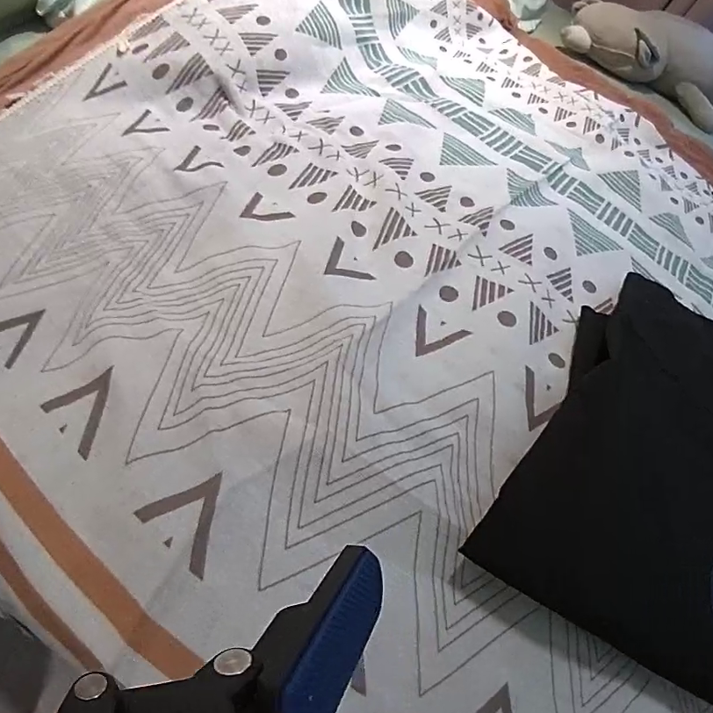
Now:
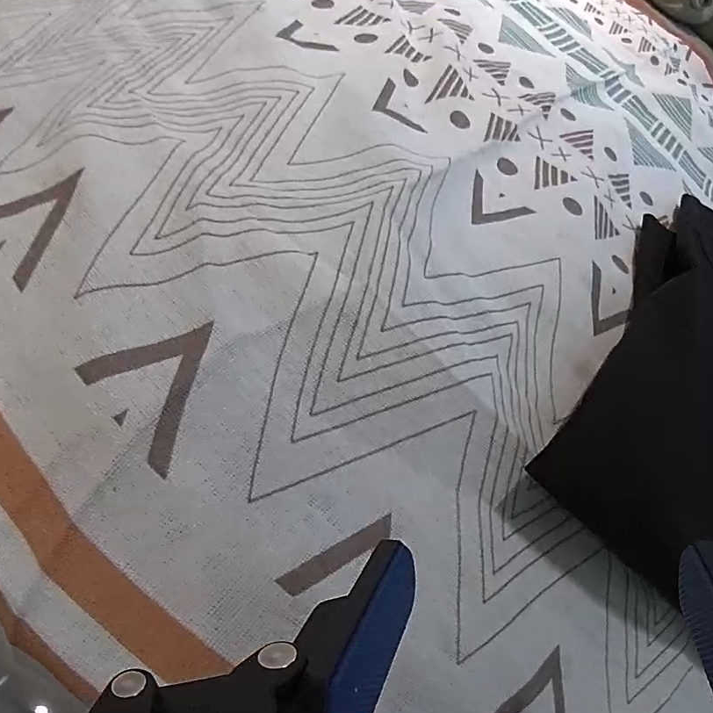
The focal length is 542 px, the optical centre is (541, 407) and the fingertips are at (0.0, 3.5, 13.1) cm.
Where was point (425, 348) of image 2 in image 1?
[376, 469]
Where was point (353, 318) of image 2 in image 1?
[320, 456]
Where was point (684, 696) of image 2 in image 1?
out of view
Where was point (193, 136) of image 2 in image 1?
[187, 324]
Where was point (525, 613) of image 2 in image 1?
[475, 658]
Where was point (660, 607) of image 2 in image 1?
[601, 648]
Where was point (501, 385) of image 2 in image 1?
[444, 488]
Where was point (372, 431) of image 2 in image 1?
[343, 535]
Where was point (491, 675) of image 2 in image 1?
[447, 705]
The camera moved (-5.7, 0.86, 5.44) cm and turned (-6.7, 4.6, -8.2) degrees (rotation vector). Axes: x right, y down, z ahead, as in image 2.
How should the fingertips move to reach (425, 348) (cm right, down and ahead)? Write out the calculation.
Match in image 1: (376, 469)
Lens distortion: small
Corrected for the turn = (376, 469) rotated by (6.7, -4.6, 8.2) degrees = (325, 379)
Disparity in x = 325 − 425 = -100 px
Pixels from centre = 325 − 541 = -216 px
Depth = (focal length × move right − pixels from centre × move ahead) / disparity = (542 × (-5.7) − (-216) × 5.44) / (-100) = (-3089.4 − (-1175.04)) / (-100) = -1914.36 / (-100) = 19.1 cm
Right of the camera = (x − centre x) × depth / focal length = (425 − 541) × 19.1 / 542 = -4.1 cm
Down from the camera = (y − centre y) × depth / focal length = (348 − 407) × 19.1 / 542 = -2.1 cm
Offset = (right, down, depth) − fingertips = (-4.1, -2.1, 19.1) − (0.0, 3.5, 13.1) = (-4.1, -5.6, 6.0) cm
If I closed now, would that point be between the fingertips? no
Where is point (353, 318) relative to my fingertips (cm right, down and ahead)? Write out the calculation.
Match in image 1: (320, 456)
Lens distortion: too large to triangulate
Estimated depth ≈ 16.9 cm
Right of the camera ≈ -6.2 cm
Down from the camera ≈ -2.9 cm
Offset = (right, down, depth) − fingertips = (-6.2, -2.9, 16.9) − (0.0, 3.5, 13.1) = (-6.2, -6.4, 3.8) cm
If I closed now, would that point be between the fingertips? no
